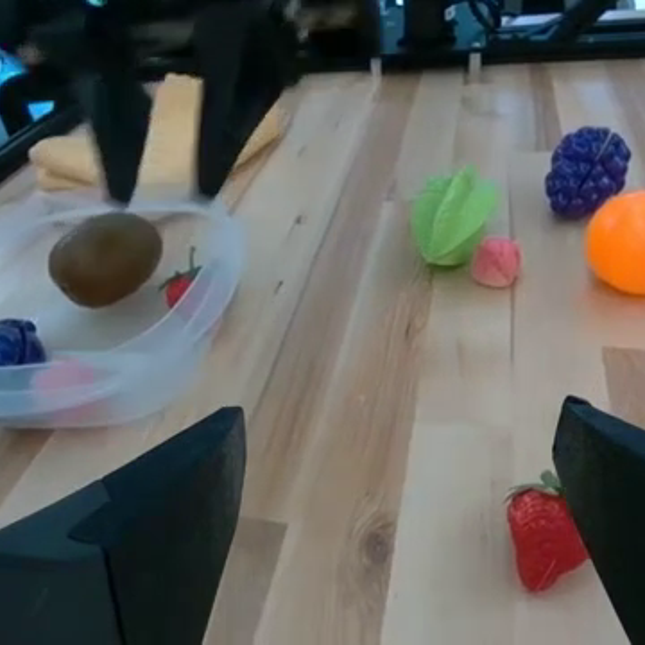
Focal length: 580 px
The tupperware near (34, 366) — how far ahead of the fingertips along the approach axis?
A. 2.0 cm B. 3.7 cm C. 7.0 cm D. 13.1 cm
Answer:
D
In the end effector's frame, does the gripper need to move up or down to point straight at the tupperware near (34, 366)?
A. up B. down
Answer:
B
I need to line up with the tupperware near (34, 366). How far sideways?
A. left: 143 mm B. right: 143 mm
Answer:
A
